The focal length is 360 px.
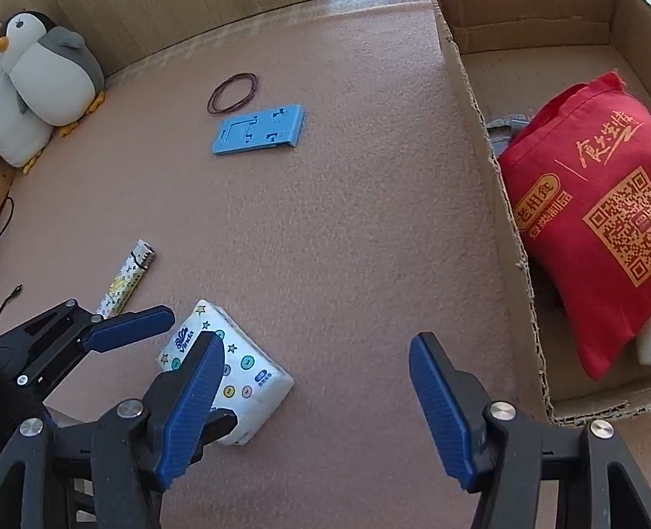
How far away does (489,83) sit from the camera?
0.693ft

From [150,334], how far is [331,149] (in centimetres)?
17.2

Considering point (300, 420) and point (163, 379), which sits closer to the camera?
point (163, 379)

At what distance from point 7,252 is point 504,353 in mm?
637

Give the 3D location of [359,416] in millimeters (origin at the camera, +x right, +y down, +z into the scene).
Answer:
(19, 81, 182)

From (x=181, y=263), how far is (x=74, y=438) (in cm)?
20.4

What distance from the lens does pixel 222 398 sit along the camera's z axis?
7.10 inches

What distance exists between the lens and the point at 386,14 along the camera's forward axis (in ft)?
0.91

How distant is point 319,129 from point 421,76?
8.9cm

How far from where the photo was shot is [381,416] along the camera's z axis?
0.585ft

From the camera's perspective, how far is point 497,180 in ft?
0.44

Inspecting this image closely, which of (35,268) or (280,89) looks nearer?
(280,89)

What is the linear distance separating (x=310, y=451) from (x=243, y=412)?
44mm

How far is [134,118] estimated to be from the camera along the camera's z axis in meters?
0.36

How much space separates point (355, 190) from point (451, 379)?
6.27 inches

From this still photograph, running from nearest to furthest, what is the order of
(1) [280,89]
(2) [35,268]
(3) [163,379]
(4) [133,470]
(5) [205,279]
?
(4) [133,470] < (3) [163,379] < (5) [205,279] < (1) [280,89] < (2) [35,268]

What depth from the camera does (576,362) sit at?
14.8 centimetres

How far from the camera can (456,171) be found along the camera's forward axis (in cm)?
20.7

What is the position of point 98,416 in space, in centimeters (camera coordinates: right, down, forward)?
(-19.0, 13.2, 24.2)

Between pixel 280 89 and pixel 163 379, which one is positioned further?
pixel 280 89

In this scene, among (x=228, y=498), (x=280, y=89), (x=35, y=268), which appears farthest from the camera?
(x=35, y=268)

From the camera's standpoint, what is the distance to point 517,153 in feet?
0.49

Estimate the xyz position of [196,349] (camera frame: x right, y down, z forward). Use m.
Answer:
(-0.039, 0.026, 0.104)
